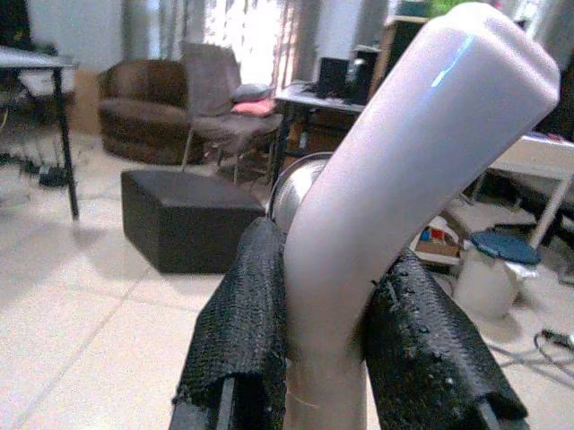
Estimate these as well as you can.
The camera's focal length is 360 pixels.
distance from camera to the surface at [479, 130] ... 6.1 centimetres.
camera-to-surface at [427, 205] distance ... 6.5 centimetres.
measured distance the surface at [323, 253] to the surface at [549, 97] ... 4.7 centimetres.
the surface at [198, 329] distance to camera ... 6.3 centimetres.
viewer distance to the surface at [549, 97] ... 6.2 centimetres.
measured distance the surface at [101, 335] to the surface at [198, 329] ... 105.8 centimetres.
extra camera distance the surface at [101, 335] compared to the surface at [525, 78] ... 89.7 centimetres.
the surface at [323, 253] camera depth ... 6.9 centimetres.
